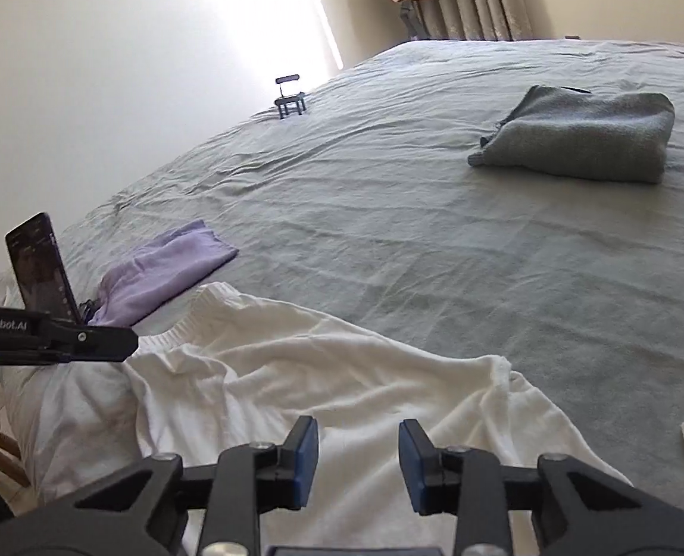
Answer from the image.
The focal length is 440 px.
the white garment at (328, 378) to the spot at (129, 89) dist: 175.4 centimeters
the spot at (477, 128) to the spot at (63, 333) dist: 57.6 centimeters
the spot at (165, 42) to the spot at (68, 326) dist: 183.1 centimeters
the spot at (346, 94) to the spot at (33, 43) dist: 126.2 centimeters
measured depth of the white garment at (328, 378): 27.4 centimeters
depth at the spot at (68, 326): 22.3 centimeters
